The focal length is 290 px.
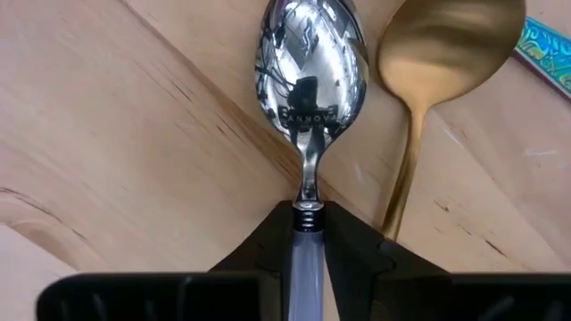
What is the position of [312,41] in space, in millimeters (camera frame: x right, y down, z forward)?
(8, -33, 79)

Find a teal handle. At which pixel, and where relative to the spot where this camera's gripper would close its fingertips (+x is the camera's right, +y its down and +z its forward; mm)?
(549,48), offset (68, -52, -24)

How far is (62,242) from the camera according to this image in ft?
0.34

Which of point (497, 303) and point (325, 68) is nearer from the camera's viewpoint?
point (497, 303)

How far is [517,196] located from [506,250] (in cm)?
2.2

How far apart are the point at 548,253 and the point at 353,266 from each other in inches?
3.55

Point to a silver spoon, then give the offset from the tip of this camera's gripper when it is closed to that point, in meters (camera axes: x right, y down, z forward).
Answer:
(308, 62), offset (-0.004, -0.046, -0.029)

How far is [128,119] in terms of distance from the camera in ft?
0.30

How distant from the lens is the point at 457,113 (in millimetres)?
92

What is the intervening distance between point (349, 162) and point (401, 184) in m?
0.02

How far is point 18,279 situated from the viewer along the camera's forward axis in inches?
4.21

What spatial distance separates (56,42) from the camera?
0.08 meters

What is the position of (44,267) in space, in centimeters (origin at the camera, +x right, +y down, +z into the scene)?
(-8.8, 3.9, 10.6)

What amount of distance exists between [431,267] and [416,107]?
4.9 cm

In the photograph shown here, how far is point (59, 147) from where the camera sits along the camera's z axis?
9.3 centimetres

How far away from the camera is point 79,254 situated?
0.10 meters

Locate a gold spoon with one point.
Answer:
(446, 45)

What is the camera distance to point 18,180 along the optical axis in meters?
0.10

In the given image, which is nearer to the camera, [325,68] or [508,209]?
[325,68]
